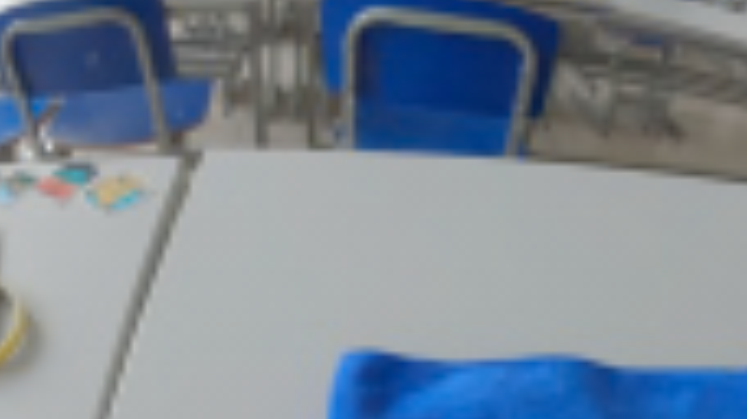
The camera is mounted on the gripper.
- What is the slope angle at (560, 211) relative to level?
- About 0 degrees.
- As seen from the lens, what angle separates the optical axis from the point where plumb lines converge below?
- About 54 degrees.
